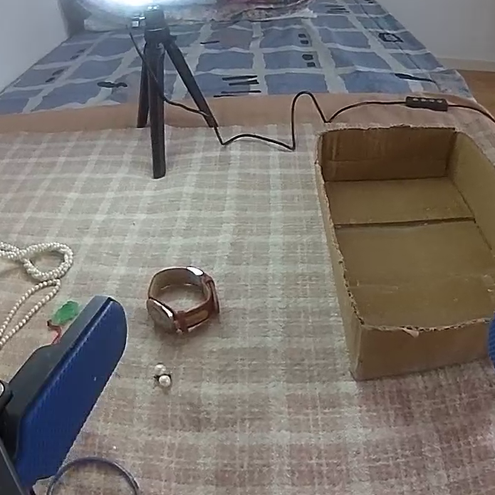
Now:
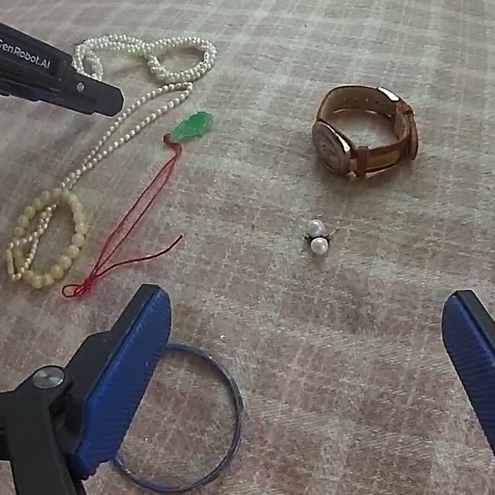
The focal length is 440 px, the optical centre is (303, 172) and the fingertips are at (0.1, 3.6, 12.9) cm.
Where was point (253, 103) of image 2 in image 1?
[104, 290]
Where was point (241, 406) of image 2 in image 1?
[136, 487]
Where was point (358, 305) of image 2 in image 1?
[197, 413]
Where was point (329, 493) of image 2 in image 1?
out of view
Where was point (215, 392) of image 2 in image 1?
[118, 482]
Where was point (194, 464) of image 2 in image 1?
out of view
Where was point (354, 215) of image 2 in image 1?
[184, 357]
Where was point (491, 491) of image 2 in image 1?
out of view
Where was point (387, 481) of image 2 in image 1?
out of view
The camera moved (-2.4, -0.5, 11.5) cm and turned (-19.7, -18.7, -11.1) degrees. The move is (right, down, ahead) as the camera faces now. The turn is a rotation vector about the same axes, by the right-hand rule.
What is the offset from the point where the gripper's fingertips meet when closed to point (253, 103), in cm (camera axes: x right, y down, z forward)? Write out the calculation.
Match in image 1: (104, 290)
Lens distortion: too large to triangulate
Estimated depth ≈ 27.9 cm
Right of the camera = (x − centre x) × depth / focal length = (253 − 303) × 27.9 / 440 = -3.2 cm
Down from the camera = (y − centre y) × depth / focal length = (103 − 172) × 27.9 / 440 = -4.4 cm
From the fingertips = (right, down, depth) − fingertips = (-3.2, -4.4, 27.9) − (0.1, 3.6, 12.9) = (-3.3, -8.0, 15.0) cm
Between the fingers? no
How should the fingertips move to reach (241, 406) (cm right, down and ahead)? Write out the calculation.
Match in image 1: (136, 487)
Lens distortion: too large to triangulate
Estimated depth ≈ 16.8 cm
Right of the camera ≈ -2.6 cm
Down from the camera ≈ 10.0 cm
From the fingertips = (right, down, depth) − fingertips = (-2.6, 10.0, 16.8) − (0.1, 3.6, 12.9) = (-2.7, 6.4, 3.9) cm
Between the fingers? no
